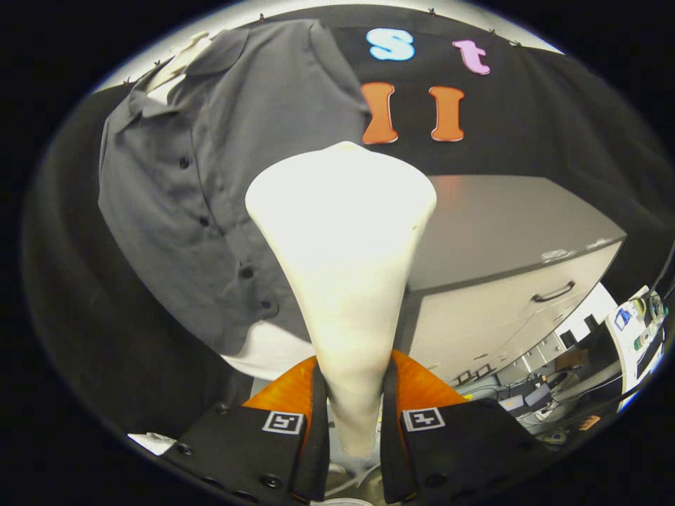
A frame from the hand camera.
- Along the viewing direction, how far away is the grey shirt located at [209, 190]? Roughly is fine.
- 241 mm.
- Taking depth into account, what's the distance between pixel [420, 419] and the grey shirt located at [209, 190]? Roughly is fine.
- 304 mm.
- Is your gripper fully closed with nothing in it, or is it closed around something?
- Closed around a white object
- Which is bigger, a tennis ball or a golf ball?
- A tennis ball
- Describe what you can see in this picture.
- My gripper is holding a white object with a wide, flared top in front of a dark grey button-up shirt on a hanger, with colourful letters on a black backdrop and a grey-topped cabinet to the right.
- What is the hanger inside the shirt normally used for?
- Hanging up clothes
